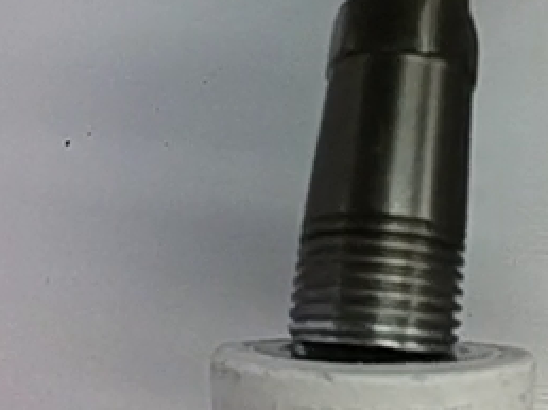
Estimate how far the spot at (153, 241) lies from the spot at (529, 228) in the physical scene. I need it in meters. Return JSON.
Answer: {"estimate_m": 0.255}
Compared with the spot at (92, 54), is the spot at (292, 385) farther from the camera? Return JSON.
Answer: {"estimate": false}
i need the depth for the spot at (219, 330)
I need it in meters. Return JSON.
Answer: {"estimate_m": 0.468}
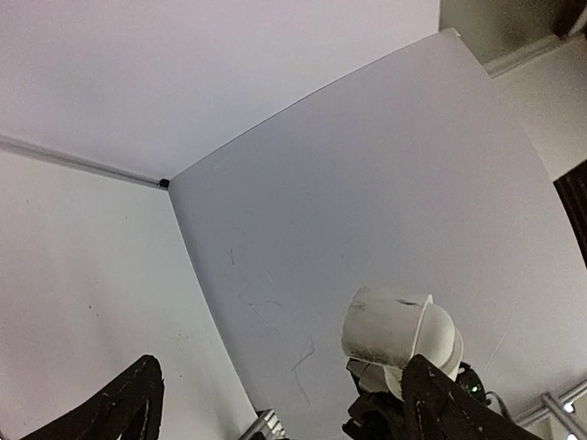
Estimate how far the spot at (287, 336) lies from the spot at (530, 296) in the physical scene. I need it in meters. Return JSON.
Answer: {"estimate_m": 0.630}
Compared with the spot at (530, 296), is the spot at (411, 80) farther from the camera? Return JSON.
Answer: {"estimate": true}
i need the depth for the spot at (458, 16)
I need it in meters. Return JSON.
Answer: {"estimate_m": 0.796}
